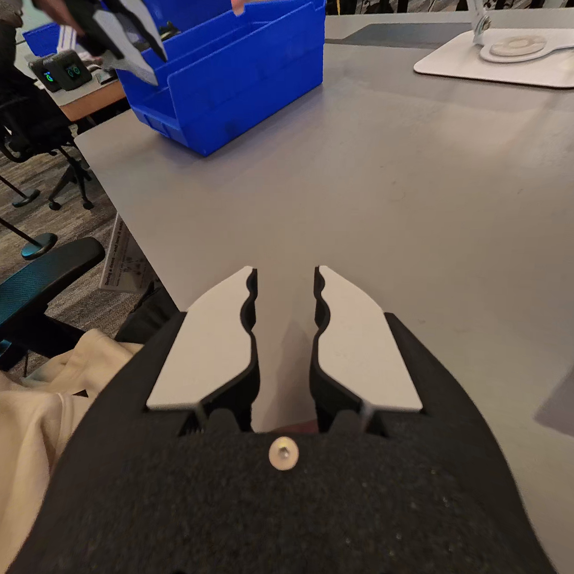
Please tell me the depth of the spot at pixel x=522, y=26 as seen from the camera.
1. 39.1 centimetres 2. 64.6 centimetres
1
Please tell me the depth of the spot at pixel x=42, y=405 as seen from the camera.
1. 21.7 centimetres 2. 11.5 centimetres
1
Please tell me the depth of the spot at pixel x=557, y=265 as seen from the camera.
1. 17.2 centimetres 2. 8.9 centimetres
1
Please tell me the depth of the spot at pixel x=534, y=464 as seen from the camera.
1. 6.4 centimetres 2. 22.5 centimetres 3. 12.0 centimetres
3
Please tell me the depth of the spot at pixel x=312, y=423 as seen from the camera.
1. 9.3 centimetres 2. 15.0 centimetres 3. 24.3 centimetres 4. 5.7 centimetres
2
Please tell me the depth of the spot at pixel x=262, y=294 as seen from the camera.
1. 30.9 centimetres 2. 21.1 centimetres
2
